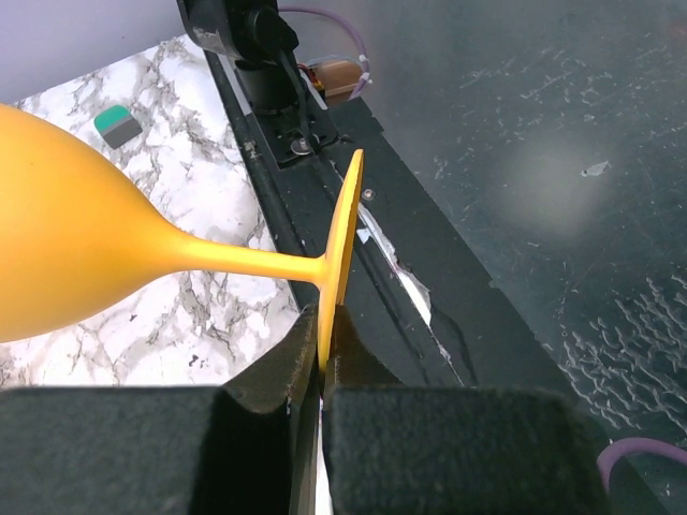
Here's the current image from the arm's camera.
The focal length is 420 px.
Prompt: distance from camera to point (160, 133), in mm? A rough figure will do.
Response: 505 mm

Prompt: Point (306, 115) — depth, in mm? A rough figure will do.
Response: 446 mm

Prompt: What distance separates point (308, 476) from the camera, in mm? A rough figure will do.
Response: 95 mm

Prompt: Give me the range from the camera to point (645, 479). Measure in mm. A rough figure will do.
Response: 242 mm

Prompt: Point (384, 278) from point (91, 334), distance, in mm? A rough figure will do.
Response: 263 mm

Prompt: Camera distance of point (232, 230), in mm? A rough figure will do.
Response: 403 mm

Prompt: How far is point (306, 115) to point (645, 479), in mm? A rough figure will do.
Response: 410 mm

